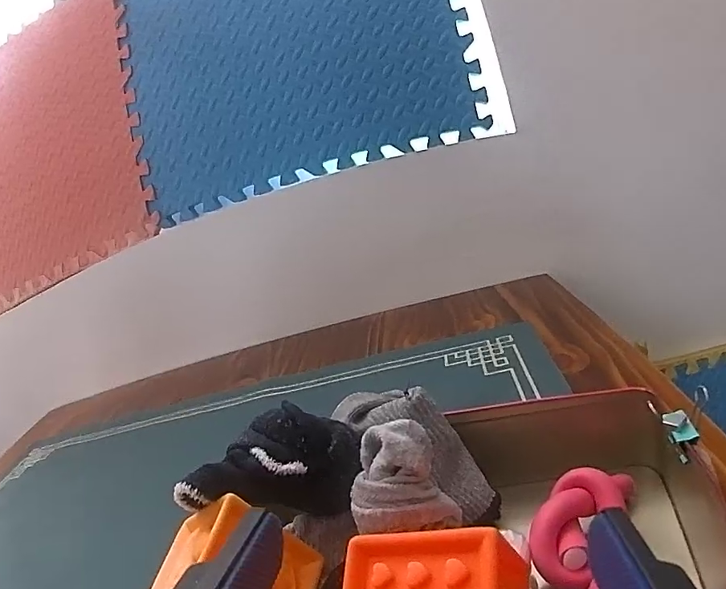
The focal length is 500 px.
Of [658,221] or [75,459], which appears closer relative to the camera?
[75,459]

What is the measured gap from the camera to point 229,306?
31.21 inches

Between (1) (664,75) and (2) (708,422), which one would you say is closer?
(2) (708,422)

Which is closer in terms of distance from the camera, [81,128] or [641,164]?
[641,164]

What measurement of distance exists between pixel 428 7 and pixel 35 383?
100.4 cm

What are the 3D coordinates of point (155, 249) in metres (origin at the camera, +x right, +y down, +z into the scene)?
(-0.352, -0.087, 0.786)

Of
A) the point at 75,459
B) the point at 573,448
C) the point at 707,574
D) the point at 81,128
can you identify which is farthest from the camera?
the point at 81,128

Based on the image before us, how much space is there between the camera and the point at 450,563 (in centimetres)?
13.1

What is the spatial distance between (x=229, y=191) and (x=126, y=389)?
1.255ft

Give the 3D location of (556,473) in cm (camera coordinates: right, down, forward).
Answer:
(11.5, 10.5, 26.3)

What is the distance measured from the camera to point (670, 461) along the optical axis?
0.211 m

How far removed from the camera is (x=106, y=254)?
2.658ft

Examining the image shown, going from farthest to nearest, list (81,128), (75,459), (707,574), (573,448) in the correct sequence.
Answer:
(81,128), (75,459), (573,448), (707,574)

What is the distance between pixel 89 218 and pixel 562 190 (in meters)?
0.800

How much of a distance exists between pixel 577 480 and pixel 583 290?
0.573 meters

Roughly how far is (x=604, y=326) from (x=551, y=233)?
0.886ft

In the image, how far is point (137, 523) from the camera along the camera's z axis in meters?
0.360

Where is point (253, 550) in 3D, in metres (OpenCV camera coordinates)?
(-0.025, 0.054, 0.094)

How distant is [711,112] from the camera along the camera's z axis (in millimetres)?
624

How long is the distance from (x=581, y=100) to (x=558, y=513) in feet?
2.144

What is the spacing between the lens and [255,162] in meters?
0.758

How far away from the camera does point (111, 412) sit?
2.282ft

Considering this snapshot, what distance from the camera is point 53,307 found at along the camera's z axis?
829 mm
